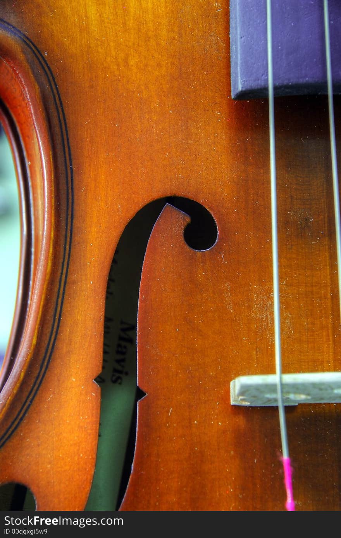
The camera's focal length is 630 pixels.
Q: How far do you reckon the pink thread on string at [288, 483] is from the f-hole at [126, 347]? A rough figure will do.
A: 4 cm.
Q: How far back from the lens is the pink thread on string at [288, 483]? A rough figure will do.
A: 11 cm.
